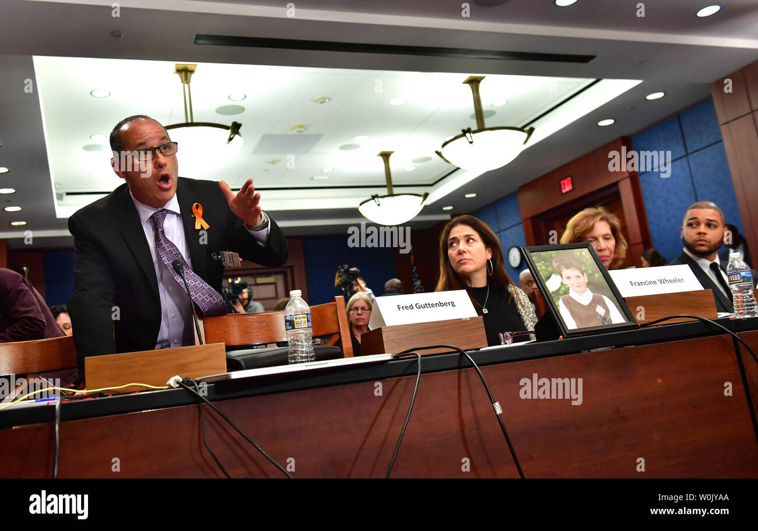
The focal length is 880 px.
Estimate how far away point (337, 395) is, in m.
2.036
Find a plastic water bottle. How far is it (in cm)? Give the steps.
Pixel: (298, 329)
Opposite edges: (295, 289), (302, 362)
Size in the image = √((302 − 295)² + (362 − 289)²) = 73 px
Physical size ≈ 20.6 cm
Distance = focal length × physical size / size in the image = 880 × 20.6 / 73 = 248.3 cm
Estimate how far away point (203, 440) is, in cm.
192.3
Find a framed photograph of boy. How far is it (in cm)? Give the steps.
Pixel: (576, 289)
Opposite edges: (534, 247), (618, 329)
Size in the image = √((618 − 534)² + (329 − 247)²) = 117 px
Physical size ≈ 32.9 cm
Distance = focal length × physical size / size in the image = 880 × 32.9 / 117 = 247.5 cm
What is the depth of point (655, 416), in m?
2.257
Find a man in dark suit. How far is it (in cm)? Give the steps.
Pixel: (154, 242)
Opposite edges: (81, 361), (197, 181)
Size in the image = √((197 − 81)² + (361 − 181)²) = 214 px
Physical size ≈ 69.0 cm
Distance = focal length × physical size / size in the image = 880 × 69.0 / 214 = 283.7 cm
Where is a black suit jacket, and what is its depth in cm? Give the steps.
Pixel: (131, 268)
Opposite edges: (67, 308), (269, 218)
Size in the image = √((269 − 67)² + (308 − 218)²) = 221 px
Physical size ≈ 70.2 cm
Distance = focal length × physical size / size in the image = 880 × 70.2 / 221 = 279.5 cm
